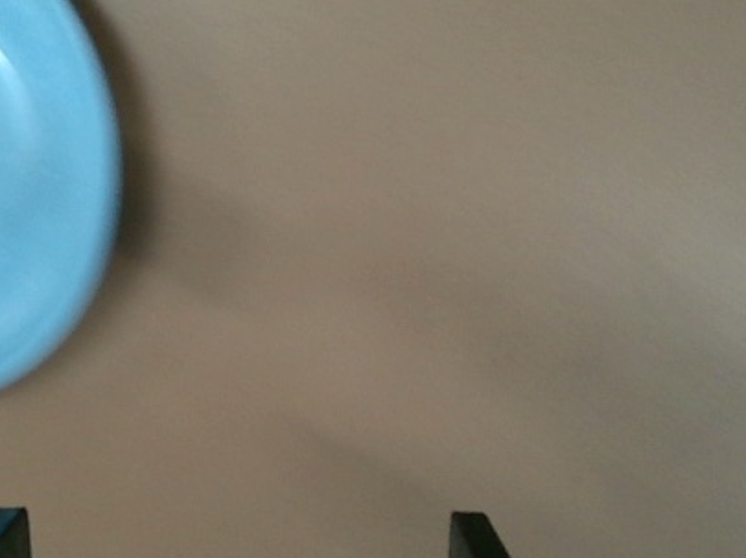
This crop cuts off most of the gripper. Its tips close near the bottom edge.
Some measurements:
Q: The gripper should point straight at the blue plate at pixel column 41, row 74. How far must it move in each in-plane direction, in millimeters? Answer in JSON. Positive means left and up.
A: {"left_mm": 80, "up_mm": 130}
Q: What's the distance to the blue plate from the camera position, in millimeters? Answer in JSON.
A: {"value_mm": 263}
